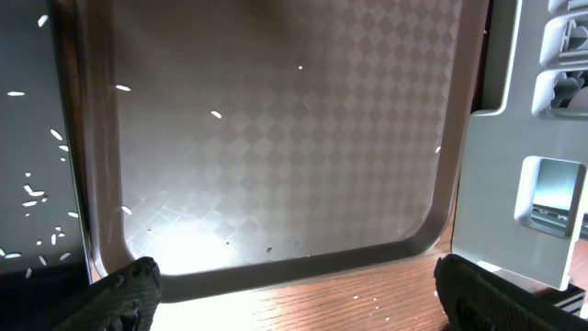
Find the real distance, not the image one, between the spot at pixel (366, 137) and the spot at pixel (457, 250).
Best guess: 19 cm.
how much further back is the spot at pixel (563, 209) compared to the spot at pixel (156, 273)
Approximately 15 cm.
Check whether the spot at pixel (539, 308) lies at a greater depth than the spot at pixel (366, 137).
No
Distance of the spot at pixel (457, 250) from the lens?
Looks like 33 cm.
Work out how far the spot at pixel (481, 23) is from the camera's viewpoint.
It's roughly 27 cm from the lens.
